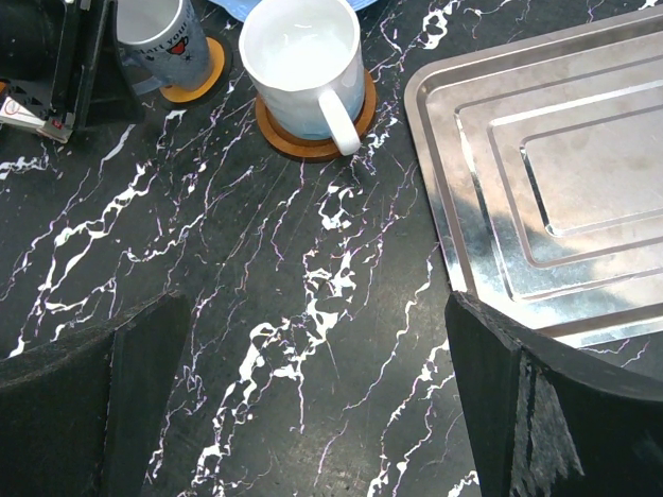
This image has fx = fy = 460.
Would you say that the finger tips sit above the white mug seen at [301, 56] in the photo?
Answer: No.
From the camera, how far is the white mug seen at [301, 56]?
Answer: Approximately 13.0 inches.
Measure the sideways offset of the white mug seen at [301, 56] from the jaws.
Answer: Left 0.6 inches.
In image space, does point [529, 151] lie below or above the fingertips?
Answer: Above.
